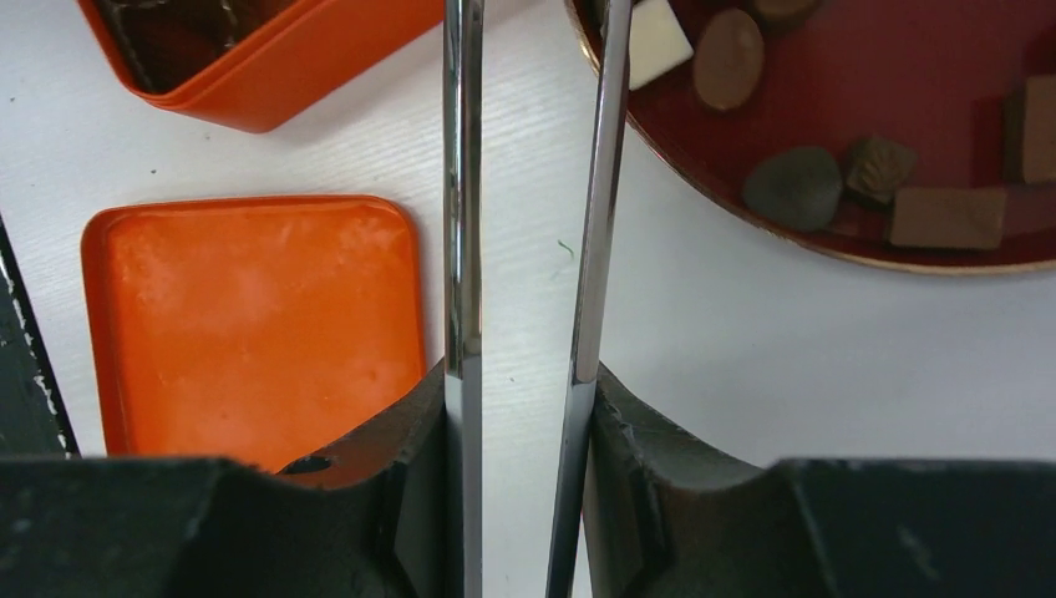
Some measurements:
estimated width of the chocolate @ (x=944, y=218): 2.2 cm
